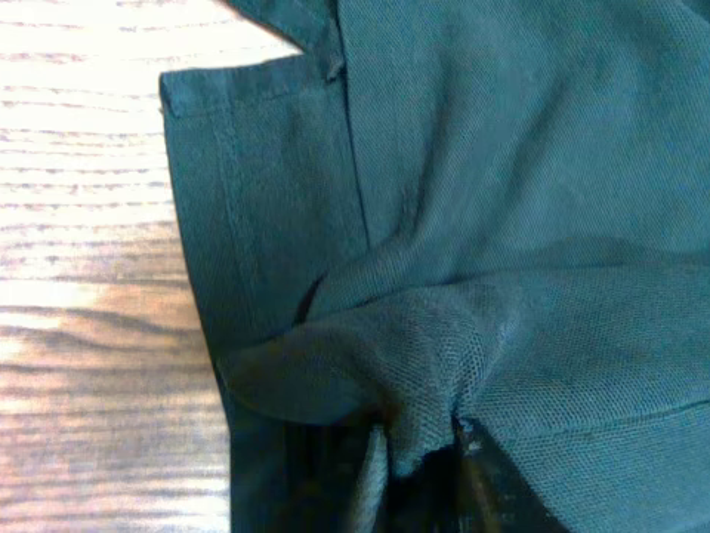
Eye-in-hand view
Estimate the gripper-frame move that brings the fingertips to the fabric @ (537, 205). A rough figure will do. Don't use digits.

Right by thirty-four millimetres / up by twenty-six millimetres / forward by sixty-five millimetres.

